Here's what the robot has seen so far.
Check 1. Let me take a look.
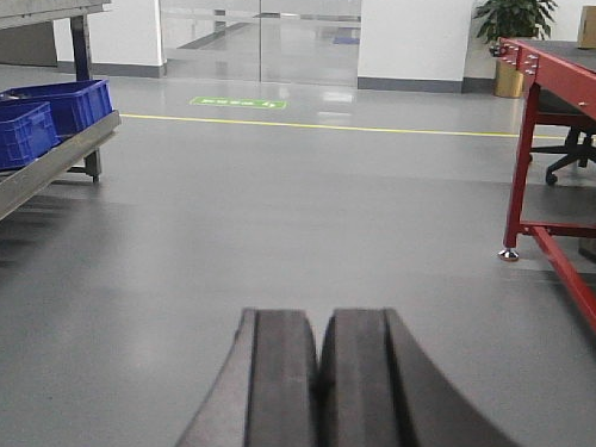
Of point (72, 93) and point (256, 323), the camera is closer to point (256, 323).
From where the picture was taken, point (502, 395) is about 1.53 metres away.
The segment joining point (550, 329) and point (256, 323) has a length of 1.88 metres.
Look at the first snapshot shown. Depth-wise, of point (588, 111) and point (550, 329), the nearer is point (588, 111).
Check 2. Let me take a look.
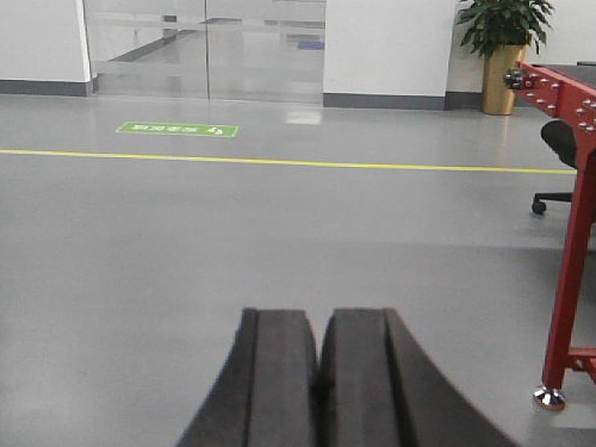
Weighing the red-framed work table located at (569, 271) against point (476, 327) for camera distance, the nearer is the red-framed work table located at (569, 271).
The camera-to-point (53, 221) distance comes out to 2.45 metres.
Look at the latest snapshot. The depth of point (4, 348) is 1.67 metres.
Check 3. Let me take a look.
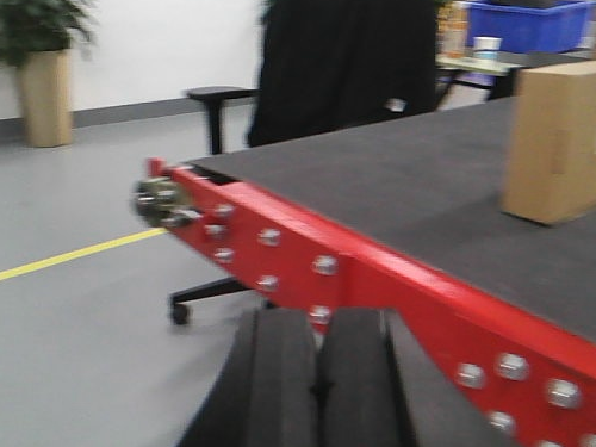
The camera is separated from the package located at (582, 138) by 0.55 metres.
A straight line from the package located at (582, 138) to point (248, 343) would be 0.54 metres long.
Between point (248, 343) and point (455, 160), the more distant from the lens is point (455, 160).
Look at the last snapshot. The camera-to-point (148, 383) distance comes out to 1.67 metres.
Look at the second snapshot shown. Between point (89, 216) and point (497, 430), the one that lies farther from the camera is point (89, 216).
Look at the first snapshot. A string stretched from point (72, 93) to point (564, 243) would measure 2.05 metres.
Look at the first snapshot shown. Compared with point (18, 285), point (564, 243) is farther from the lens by 0.35 metres.
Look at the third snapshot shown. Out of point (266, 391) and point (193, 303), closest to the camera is point (266, 391).
